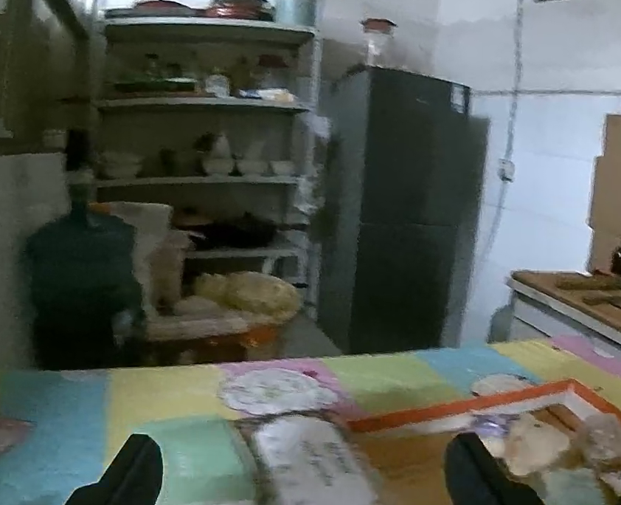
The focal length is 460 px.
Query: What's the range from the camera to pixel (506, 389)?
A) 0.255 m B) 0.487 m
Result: B) 0.487 m
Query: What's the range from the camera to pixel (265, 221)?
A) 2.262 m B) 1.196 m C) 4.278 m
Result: A) 2.262 m
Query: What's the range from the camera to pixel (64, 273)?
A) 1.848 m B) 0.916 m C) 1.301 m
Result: B) 0.916 m
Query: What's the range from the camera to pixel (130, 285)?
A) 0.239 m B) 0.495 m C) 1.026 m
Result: C) 1.026 m
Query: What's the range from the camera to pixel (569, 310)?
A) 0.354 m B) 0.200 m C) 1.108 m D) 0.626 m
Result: C) 1.108 m
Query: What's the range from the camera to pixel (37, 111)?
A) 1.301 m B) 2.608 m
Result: A) 1.301 m
